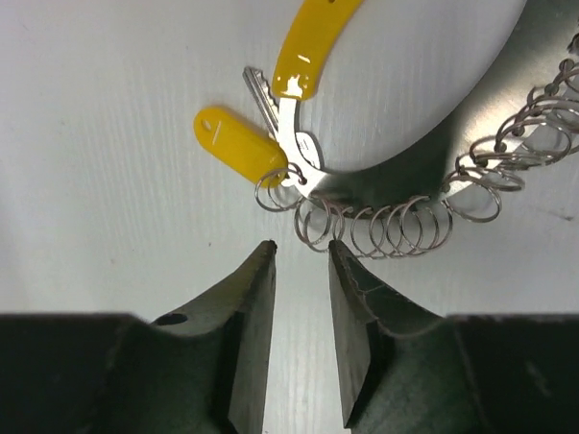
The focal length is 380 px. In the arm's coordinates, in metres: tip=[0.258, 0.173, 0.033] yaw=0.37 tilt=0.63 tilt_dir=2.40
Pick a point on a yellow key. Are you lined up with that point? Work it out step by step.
Yellow key: pixel (253, 155)
Going straight down, the gripper lands at: (319, 224)
Gap right in the picture ≈ -0.031 m
Gap up in the picture ≈ 0.031 m
Picture right, in the arm's axes = (cos(yaw), sin(yaw)) = (cos(0.37), sin(0.37)) = (0.932, 0.362)
Picture up, in the arm's axes = (-sin(yaw), cos(yaw)) = (-0.362, 0.932)
Move = gap right × picture right + gap up × picture up = -0.031 × (0.932, 0.362) + 0.031 × (-0.362, 0.932) = (-0.040, 0.018) m
Goal = tip + move = (0.258, 0.173) + (-0.040, 0.018) = (0.218, 0.191) m
Distance to move = √((-0.040)² + 0.018²) = 0.044 m
Lined up (within 0.02 m)? 0.044 ≥ 0.02, so no
